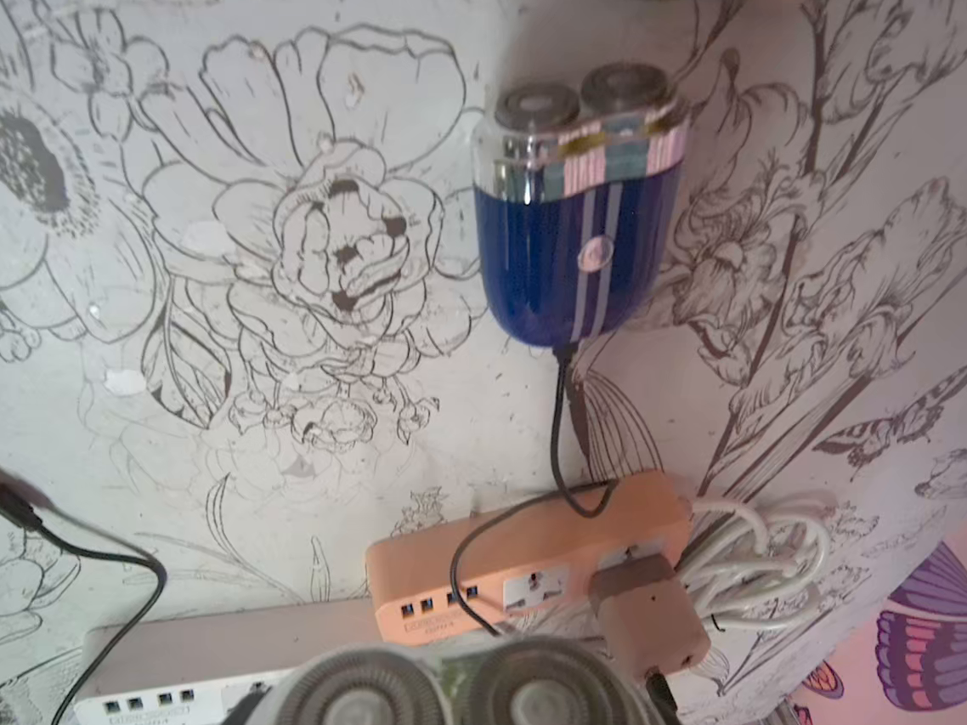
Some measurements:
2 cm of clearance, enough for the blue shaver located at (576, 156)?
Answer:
no
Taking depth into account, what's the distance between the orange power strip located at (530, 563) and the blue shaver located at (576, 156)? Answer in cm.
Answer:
18.1
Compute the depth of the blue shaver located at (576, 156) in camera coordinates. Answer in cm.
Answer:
13.7
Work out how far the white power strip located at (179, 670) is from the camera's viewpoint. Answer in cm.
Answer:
26.4
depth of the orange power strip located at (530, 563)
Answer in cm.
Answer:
26.8
